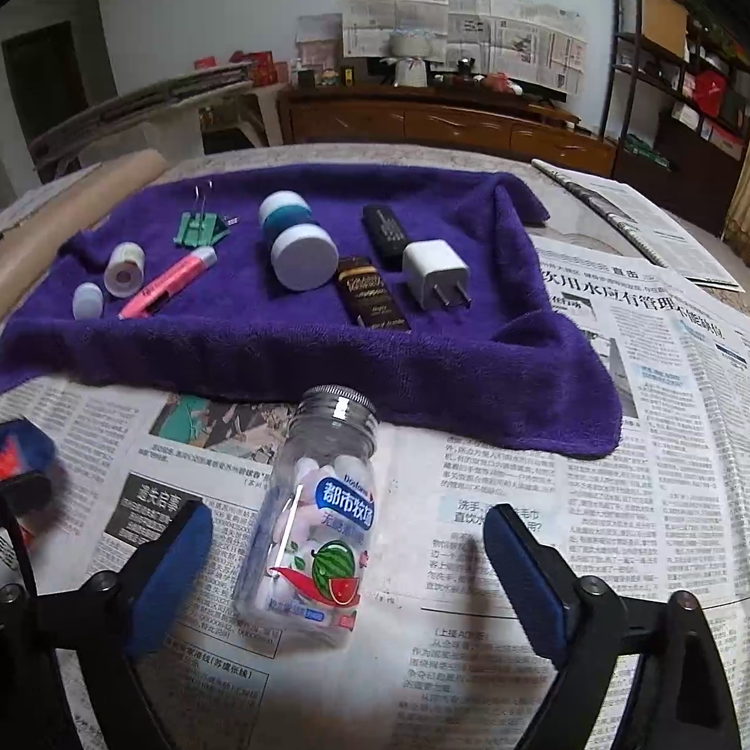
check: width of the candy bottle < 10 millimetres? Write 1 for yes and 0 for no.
0

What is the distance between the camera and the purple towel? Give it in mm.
Around 127 millimetres

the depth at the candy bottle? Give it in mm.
Around 86 millimetres

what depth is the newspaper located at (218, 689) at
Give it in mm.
Around 95 millimetres

